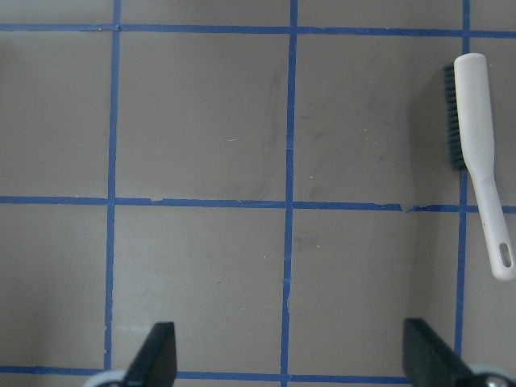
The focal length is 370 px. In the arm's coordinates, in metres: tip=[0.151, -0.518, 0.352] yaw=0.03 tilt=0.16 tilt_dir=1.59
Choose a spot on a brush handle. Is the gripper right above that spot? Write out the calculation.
Brush handle: at (501, 251)
Going straight down, the gripper lands at: (271, 250)
Gap right in the image: about 0.262 m
Gap up in the image: about 0.002 m
Image right, in the arm's axes = (cos(yaw), sin(yaw)) = (cos(0.03), sin(0.03)) = (1.000, 0.030)
Image up, in the arm's axes = (-sin(yaw), cos(yaw)) = (-0.030, 1.000)
Move = gap right * image right + gap up * image up = 0.262 * (1.000, 0.030) + 0.002 * (-0.030, 1.000) = (0.262, 0.010) m
Goal = tip + move = (0.151, -0.518) + (0.262, 0.010) = (0.413, -0.508) m
Distance to move = sqrt(0.262^2 + 0.010^2) = 0.262 m
Lined up (within 0.02 m)? 0.262 >= 0.02, so no
